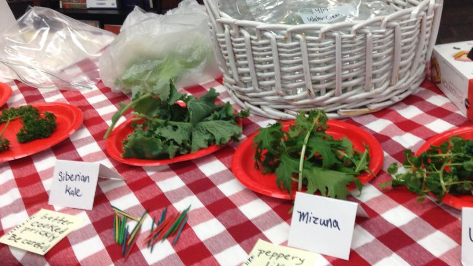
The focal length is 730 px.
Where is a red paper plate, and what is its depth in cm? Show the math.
Pixel: (270, 179)
Endpoints: (233, 172), (378, 144)
Span in the image = sqrt((378 - 233)^2 + (172 - 144)^2) = 148 px
Physical span: about 17.8 cm
Distance = focal length * physical span / span in the image = 730 * 17.8 / 148 = 87.8 cm
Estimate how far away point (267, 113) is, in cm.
99.5
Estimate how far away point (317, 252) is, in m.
0.744
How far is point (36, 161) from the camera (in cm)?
96.2
